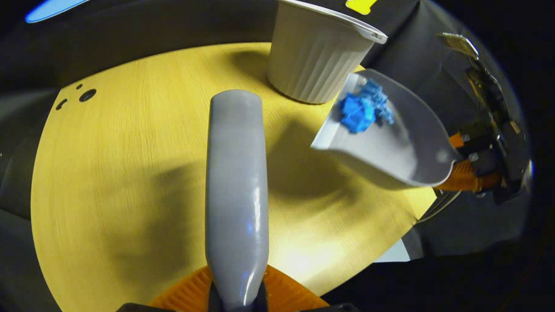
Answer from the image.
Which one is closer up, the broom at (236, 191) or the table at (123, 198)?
broom
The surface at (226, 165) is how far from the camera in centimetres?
10.7
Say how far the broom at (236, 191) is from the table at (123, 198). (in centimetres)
14.4
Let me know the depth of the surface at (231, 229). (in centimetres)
9.3
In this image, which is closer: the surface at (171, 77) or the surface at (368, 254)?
surface at (368, 254)
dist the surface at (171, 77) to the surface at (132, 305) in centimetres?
33.1
